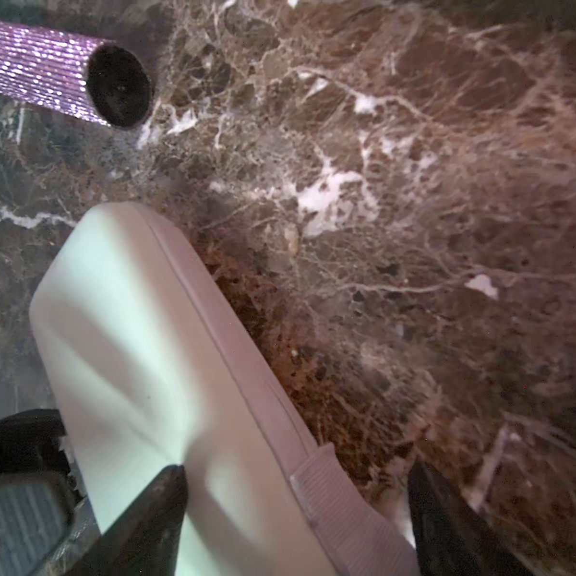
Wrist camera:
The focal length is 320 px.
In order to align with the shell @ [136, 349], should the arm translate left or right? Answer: left
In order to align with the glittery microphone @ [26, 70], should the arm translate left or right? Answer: left
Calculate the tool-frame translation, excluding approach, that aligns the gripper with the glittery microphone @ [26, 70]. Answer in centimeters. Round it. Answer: left by 15 cm, then up by 11 cm
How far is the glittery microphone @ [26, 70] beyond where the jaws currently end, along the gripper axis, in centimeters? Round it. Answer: approximately 15 cm
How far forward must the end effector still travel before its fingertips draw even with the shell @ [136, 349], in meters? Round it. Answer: approximately 0.03 m
